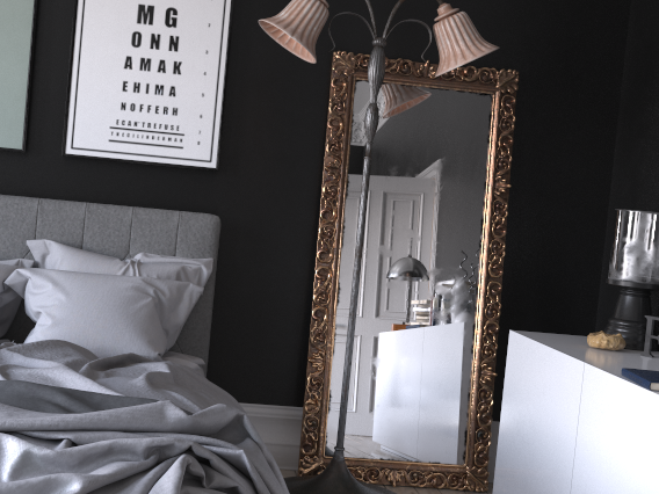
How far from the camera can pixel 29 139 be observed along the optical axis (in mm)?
5129

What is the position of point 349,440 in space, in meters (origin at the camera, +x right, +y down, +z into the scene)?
(0.10, 0.98, 5.26)

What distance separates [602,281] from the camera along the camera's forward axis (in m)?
5.57

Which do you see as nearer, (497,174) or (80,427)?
(80,427)

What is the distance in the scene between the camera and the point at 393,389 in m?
5.29

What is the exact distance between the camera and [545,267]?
556cm

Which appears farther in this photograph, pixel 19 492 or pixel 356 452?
pixel 356 452

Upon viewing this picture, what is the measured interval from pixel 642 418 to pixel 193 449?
63.9 inches

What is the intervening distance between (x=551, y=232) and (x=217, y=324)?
185cm

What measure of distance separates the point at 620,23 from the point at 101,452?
3932 mm

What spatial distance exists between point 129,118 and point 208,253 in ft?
2.58

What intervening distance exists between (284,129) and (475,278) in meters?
1.26

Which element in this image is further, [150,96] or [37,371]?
[150,96]

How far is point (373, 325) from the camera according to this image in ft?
17.4

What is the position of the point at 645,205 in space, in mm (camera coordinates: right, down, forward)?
(1561, -204, 5152)

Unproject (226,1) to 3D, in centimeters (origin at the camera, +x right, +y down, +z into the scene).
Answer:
(-52, -124, 518)

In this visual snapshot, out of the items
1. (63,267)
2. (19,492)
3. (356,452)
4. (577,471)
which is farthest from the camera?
(356,452)

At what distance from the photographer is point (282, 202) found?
533cm

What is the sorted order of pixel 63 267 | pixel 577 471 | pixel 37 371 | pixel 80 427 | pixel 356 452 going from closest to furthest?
pixel 80 427, pixel 37 371, pixel 577 471, pixel 63 267, pixel 356 452

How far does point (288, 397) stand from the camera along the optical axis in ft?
17.7

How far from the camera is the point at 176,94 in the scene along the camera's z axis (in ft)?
17.0

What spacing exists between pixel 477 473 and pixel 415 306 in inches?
35.9

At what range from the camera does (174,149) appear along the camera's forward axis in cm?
519
